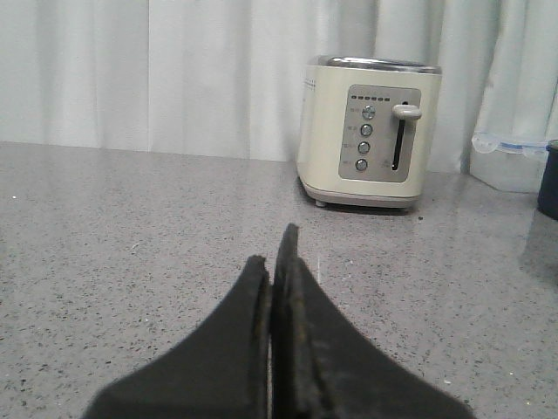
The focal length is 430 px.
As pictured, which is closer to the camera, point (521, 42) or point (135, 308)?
point (135, 308)

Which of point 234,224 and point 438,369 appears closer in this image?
point 438,369

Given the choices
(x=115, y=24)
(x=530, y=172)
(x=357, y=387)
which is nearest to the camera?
(x=357, y=387)

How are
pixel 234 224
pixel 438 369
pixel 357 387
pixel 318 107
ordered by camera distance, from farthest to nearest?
1. pixel 318 107
2. pixel 234 224
3. pixel 438 369
4. pixel 357 387

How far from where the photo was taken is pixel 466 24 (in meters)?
0.712

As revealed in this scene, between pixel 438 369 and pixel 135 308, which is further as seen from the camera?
pixel 135 308

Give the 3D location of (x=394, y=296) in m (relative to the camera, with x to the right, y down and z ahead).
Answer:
(0.092, 0.085, 0.343)

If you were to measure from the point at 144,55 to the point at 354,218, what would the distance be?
461 millimetres

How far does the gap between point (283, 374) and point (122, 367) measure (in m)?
0.198

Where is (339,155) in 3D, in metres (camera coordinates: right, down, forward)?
(0.071, -0.040, 0.505)

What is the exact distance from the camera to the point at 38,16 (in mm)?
702

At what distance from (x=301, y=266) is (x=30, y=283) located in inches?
11.47

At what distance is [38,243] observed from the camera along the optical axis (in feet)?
1.282

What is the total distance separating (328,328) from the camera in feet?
0.268

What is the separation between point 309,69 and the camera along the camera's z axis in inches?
22.50

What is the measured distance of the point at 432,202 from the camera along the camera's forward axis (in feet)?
1.969

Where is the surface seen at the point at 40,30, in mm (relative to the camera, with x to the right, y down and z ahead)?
(-393, -261, 709)

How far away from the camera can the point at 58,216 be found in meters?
0.456

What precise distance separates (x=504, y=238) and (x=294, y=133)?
15.71 inches

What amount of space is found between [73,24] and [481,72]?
691 millimetres

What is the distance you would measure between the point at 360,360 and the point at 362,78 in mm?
440

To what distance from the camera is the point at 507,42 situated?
72.2 centimetres

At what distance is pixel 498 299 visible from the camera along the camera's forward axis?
35.0 cm
